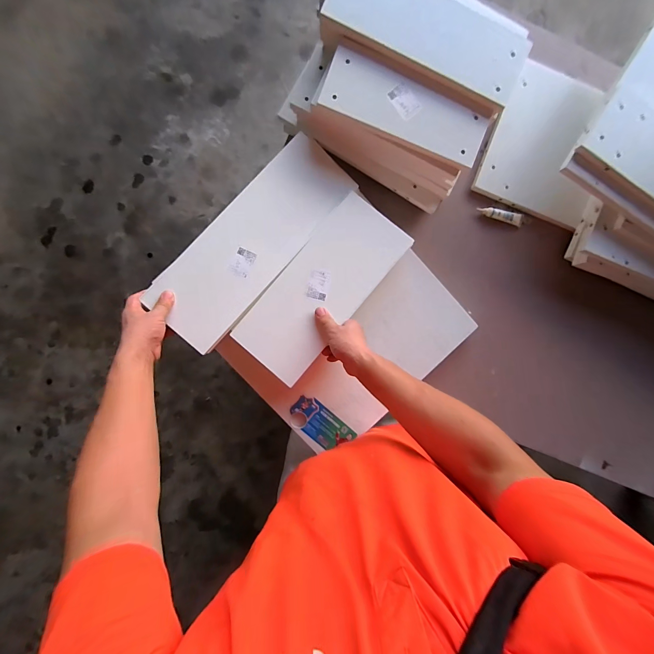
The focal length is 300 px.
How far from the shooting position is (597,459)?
0.749 m

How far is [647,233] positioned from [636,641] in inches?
29.91

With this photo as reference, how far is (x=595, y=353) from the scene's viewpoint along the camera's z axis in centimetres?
76.2

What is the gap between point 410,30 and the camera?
537 millimetres

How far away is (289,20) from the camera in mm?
1455

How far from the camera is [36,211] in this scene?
1.363 m

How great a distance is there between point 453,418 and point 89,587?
1.315 ft

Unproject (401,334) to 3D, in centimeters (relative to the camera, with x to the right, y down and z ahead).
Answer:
(16.2, 1.6, 66.1)

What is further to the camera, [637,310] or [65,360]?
[65,360]

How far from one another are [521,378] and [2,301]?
204.2 centimetres

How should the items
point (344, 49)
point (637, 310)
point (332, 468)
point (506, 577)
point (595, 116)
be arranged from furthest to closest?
point (637, 310) → point (595, 116) → point (344, 49) → point (332, 468) → point (506, 577)

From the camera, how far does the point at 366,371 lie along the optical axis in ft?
1.594

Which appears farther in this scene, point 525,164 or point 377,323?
point 525,164

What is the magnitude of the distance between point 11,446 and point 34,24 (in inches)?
71.62

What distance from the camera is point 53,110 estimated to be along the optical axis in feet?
4.167

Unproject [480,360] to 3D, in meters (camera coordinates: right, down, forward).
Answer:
(0.375, 0.083, 0.743)

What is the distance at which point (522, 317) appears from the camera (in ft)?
2.532

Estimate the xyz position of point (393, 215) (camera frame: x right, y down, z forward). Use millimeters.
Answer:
(157, -262, 715)

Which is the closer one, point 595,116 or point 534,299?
point 595,116

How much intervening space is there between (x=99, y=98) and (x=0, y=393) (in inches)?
56.04

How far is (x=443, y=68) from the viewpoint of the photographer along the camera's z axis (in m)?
0.551

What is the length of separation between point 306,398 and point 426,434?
28.6 centimetres

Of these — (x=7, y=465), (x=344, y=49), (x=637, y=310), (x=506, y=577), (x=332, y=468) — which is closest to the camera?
(x=506, y=577)
